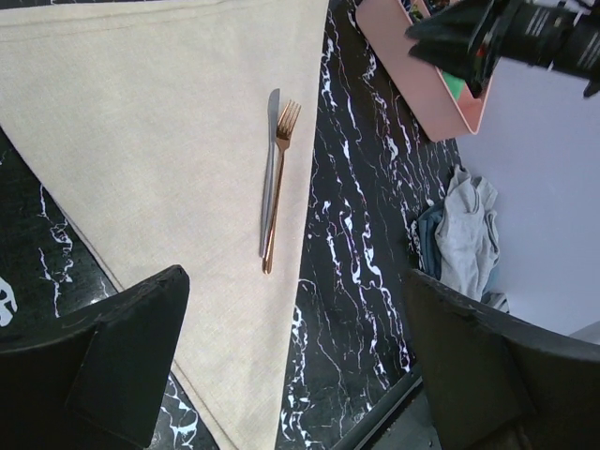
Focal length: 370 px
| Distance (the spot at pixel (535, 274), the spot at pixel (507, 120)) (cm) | 35.0 |
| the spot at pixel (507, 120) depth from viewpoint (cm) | 77.2 |
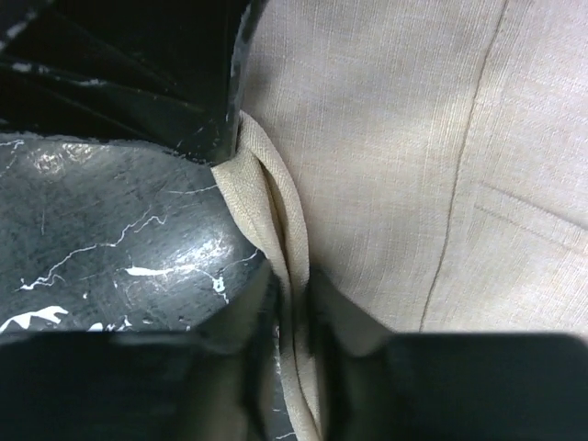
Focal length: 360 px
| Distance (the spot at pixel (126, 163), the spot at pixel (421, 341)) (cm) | 14.1 |
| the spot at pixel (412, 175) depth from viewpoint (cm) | 14.6 |
